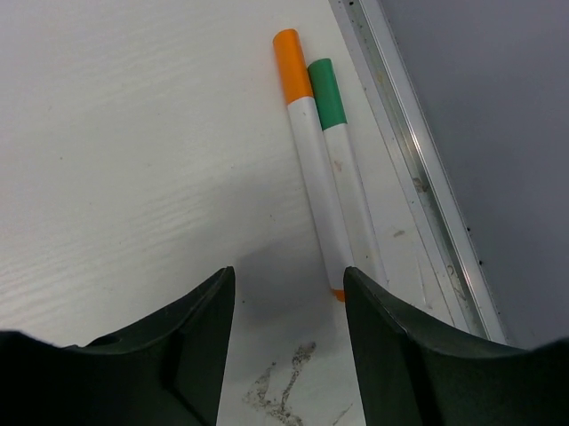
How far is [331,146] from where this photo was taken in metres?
0.159

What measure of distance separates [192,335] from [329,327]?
0.095 m

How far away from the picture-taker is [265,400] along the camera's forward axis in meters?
0.163

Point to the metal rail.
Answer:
(418, 178)

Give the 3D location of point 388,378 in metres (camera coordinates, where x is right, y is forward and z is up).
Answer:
(0.023, 0.082, -0.038)

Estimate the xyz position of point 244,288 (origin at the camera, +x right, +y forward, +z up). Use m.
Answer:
(-0.022, 0.160, -0.032)

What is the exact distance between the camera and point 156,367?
0.064 m

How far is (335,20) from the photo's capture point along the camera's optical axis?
6.61 inches

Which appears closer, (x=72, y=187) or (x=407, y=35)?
(x=72, y=187)

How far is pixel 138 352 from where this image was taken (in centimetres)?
6.1

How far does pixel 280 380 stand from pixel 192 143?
0.117 meters

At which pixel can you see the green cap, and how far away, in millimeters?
(326, 93), 156 millimeters

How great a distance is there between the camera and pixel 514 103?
15.0 centimetres

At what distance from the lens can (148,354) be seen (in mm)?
61

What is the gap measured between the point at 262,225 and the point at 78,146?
0.285ft

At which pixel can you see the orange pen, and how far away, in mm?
(315, 187), 161 mm

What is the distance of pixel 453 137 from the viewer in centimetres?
19.0

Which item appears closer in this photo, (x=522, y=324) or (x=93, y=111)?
(x=93, y=111)

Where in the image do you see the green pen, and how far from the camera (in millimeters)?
(357, 209), 162 millimeters

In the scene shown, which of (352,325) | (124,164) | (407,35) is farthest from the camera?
(407,35)

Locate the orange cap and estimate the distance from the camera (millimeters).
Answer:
(292, 67), 155 millimeters
